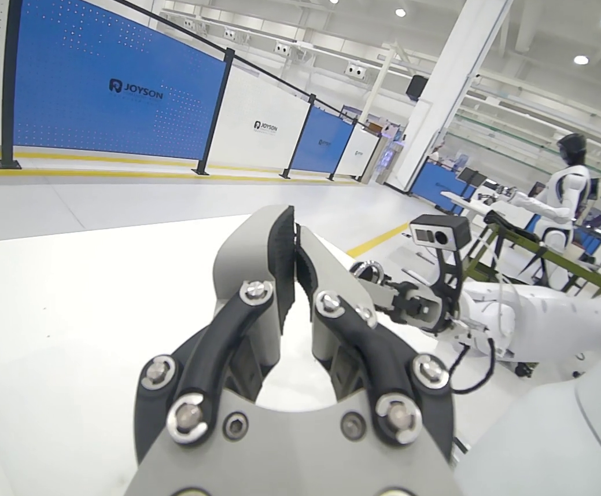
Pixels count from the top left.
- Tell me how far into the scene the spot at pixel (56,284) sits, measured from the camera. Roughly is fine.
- 15 inches
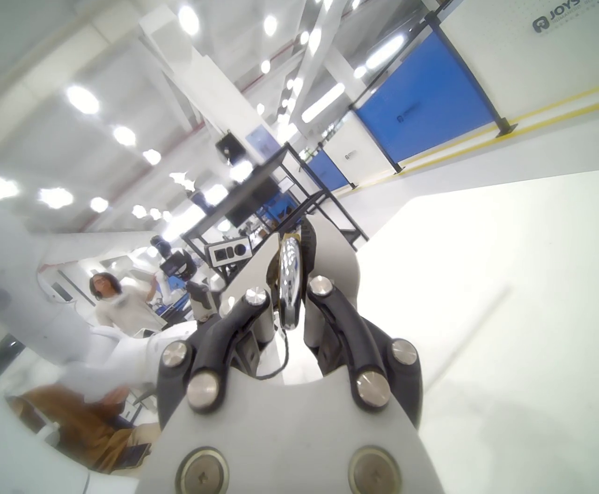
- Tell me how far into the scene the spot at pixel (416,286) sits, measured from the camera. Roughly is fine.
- 16 inches
